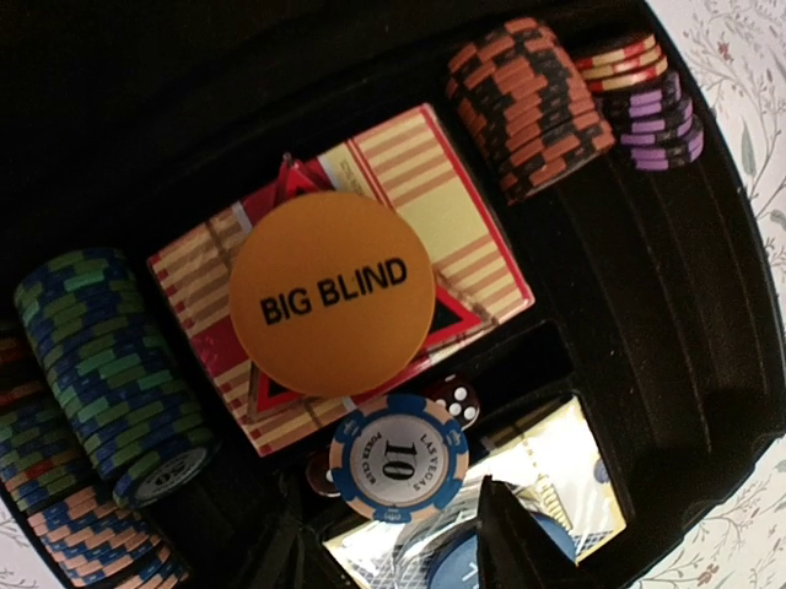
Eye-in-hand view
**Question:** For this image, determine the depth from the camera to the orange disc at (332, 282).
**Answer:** 9.4cm

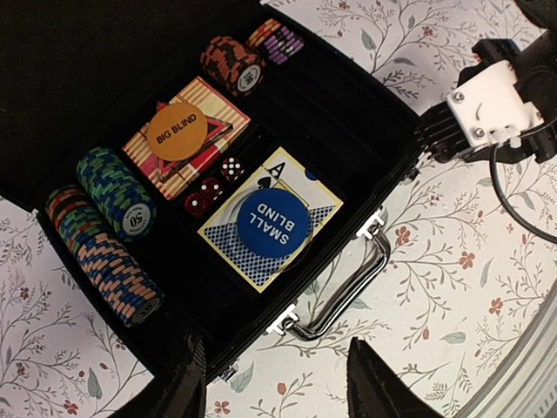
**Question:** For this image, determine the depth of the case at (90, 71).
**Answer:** 18.7cm

